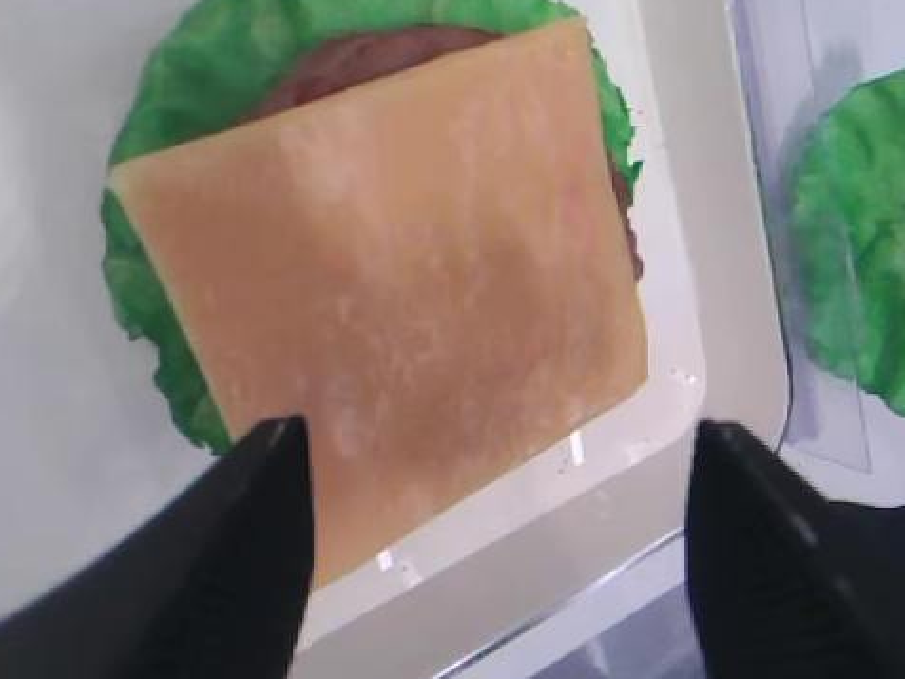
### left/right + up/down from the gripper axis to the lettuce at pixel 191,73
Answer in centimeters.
5.7 centimeters left, then 3.6 centimeters up

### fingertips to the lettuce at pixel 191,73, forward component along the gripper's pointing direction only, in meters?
0.070 meters

